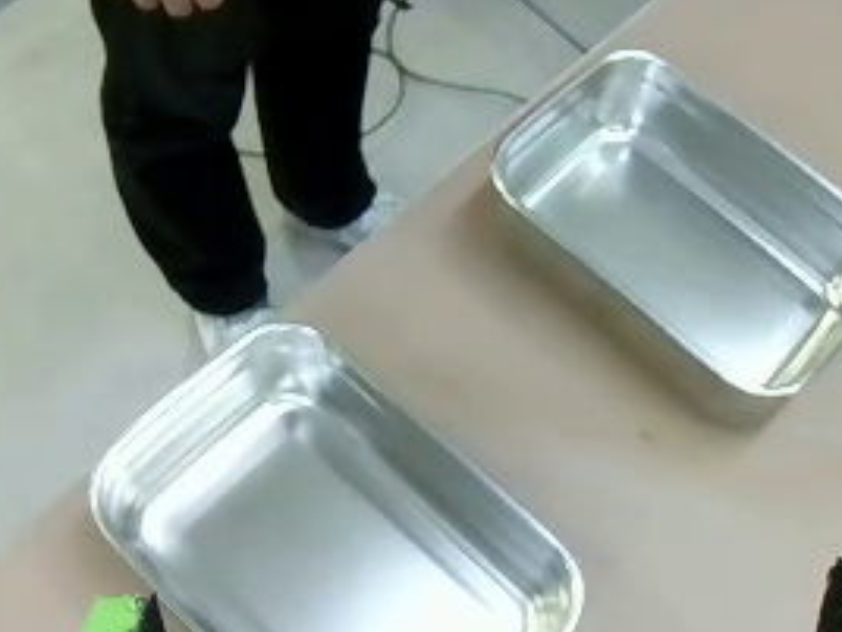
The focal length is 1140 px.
<question>How long is the container at (683,227), as best you can tell?</question>
<answer>0.190 metres</answer>
<question>For this image, determine the depth of the container at (683,227).</question>
<answer>0.589 metres</answer>
